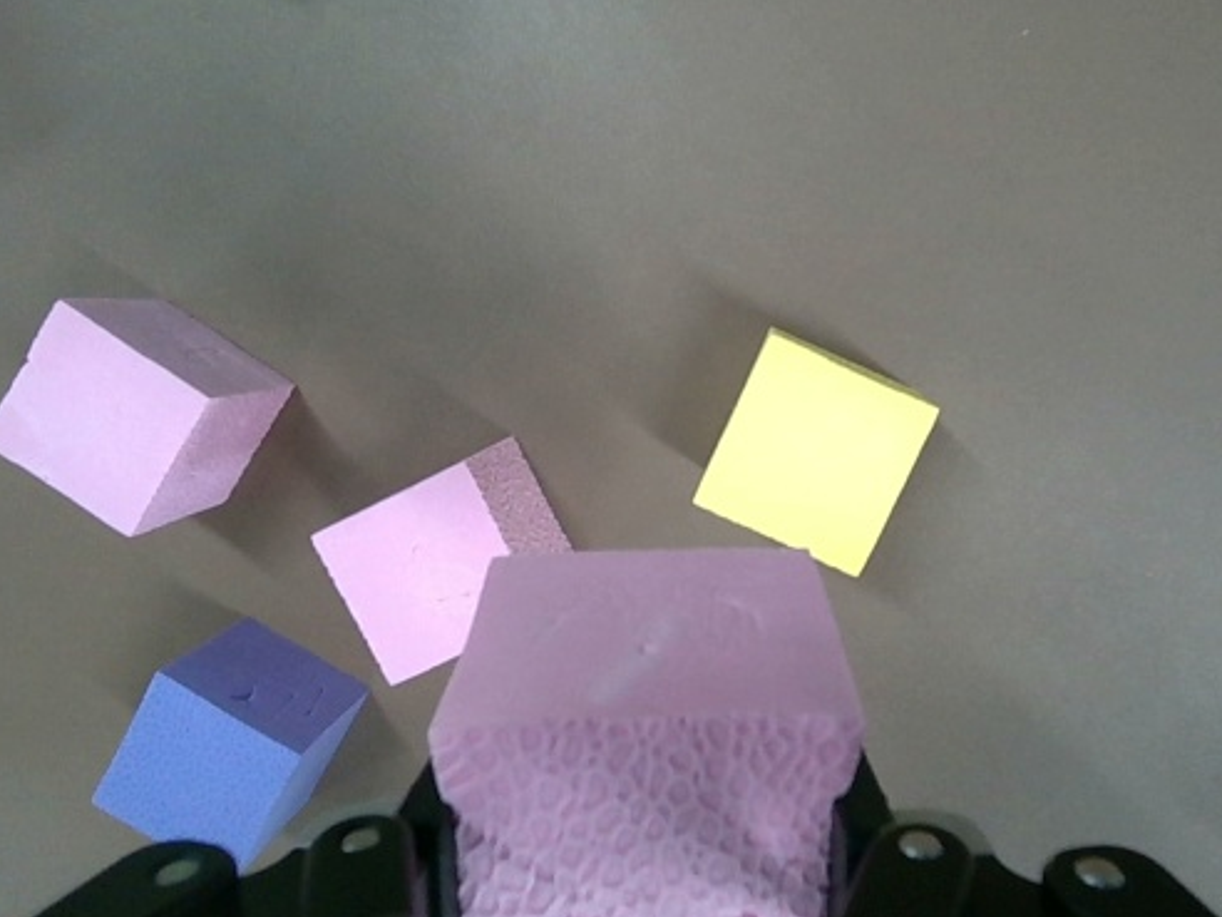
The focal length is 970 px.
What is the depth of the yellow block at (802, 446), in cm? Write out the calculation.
Physical size ≈ 6.0 cm
Endpoints: (733, 415), (900, 491)
Size in pixels = √((900 - 733)² + (491 - 415)²) = 183 px
Distance from the camera = focal length · physical size / size in pixels = 970 · 6.0 / 183 = 31.8 cm
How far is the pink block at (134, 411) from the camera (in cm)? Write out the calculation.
Physical size ≈ 8.4 cm
Endpoints: (33, 348), (239, 477)
Size in pixels = √((239 - 33)² + (477 - 348)²) = 243 px
Distance from the camera = focal length · physical size / size in pixels = 970 · 8.4 / 243 = 33.5 cm
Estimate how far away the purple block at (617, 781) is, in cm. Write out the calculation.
Physical size ≈ 5.4 cm
Endpoints: (440, 781), (848, 781)
Size in pixels = 848 - 440 = 408 px
Distance from the camera = focal length · physical size / size in pixels = 970 · 5.4 / 408 = 12.8 cm
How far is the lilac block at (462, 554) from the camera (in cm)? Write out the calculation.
Physical size ≈ 8.0 cm
Endpoints: (351, 612), (550, 510)
Size in pixels = √((550 - 351)² + (612 - 510)²) = 224 px
Distance from the camera = focal length · physical size / size in pixels = 970 · 8.0 / 224 = 34.6 cm
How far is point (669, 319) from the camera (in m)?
0.372
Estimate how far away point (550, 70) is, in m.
0.364
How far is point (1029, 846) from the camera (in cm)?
39.0
